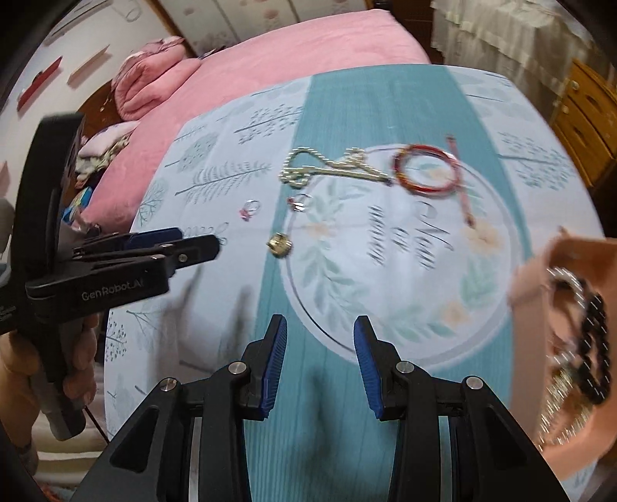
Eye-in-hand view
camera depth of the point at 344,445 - 13.4 centimetres
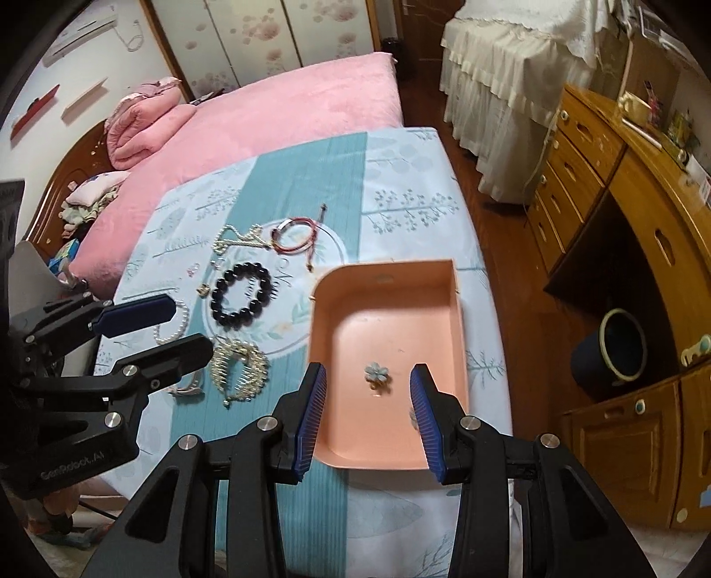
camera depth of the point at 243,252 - 35.6 centimetres
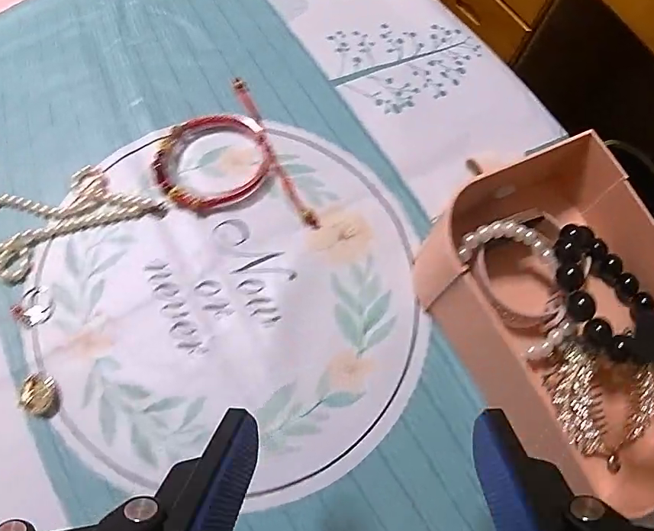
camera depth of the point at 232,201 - 24.0 centimetres
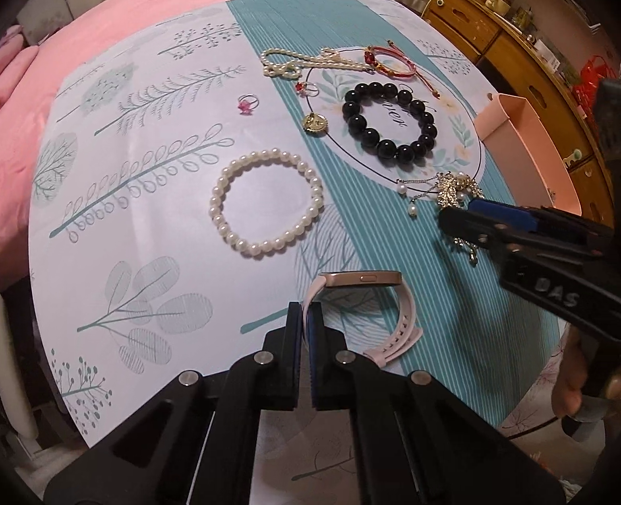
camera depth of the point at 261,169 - 16.0 centimetres
